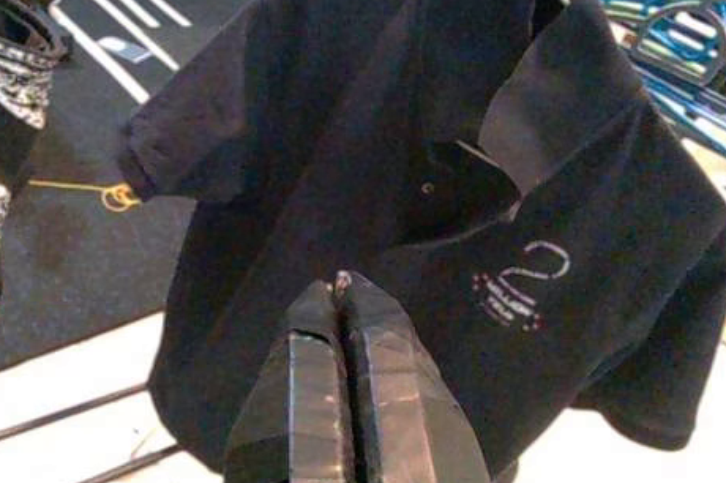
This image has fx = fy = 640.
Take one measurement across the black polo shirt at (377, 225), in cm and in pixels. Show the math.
Physical span ≈ 46.2 cm
Edge pixels: (188, 234), (724, 209)
Span in the image = √((724 − 188)² + (234 − 209)²) = 537 px
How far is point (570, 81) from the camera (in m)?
0.414
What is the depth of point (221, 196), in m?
0.572
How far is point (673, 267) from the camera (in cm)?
45.6
